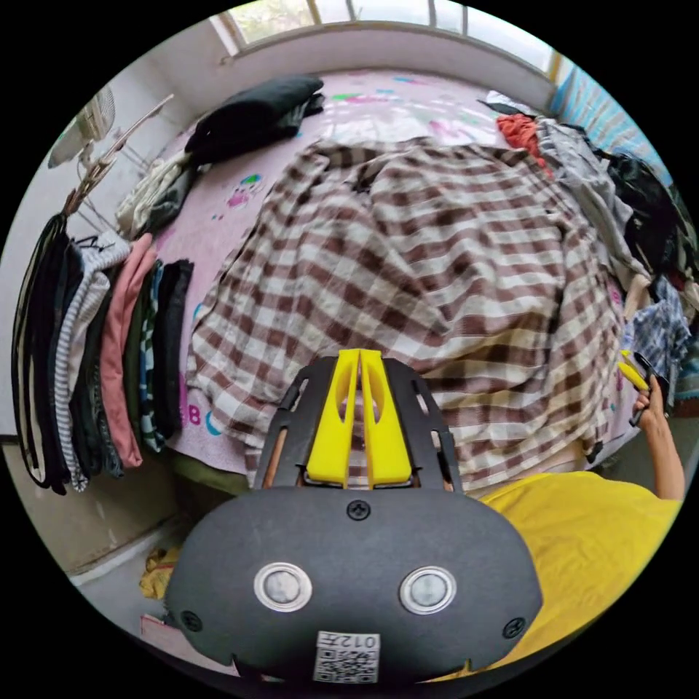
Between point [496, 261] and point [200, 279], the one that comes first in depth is point [496, 261].
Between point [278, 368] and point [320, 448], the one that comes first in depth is point [320, 448].
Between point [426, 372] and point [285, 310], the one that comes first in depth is point [426, 372].
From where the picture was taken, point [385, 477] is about 6 cm away.
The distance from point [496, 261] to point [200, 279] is 54 cm.
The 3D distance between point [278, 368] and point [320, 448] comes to 23 cm.
